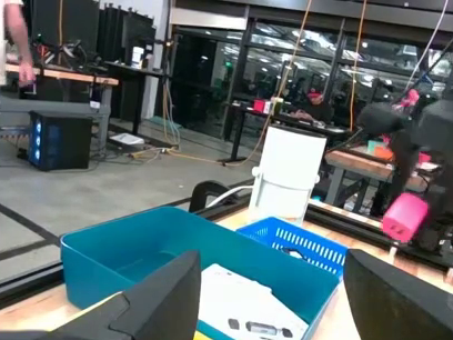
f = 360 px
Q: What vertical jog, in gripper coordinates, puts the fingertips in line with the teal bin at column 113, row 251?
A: Down by 0.145 m.
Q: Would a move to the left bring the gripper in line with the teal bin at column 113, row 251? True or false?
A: true
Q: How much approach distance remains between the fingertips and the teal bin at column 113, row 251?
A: Roughly 0.287 m.
